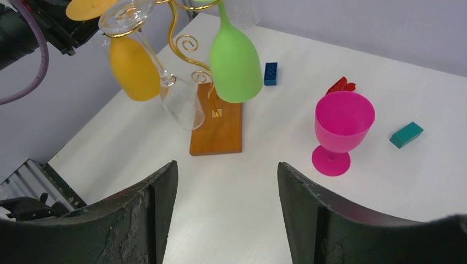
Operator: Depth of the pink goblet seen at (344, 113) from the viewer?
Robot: roughly 391 millimetres
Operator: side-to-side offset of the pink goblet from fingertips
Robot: right: 187 millimetres
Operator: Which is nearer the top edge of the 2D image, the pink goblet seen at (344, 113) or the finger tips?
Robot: the pink goblet seen at (344, 113)
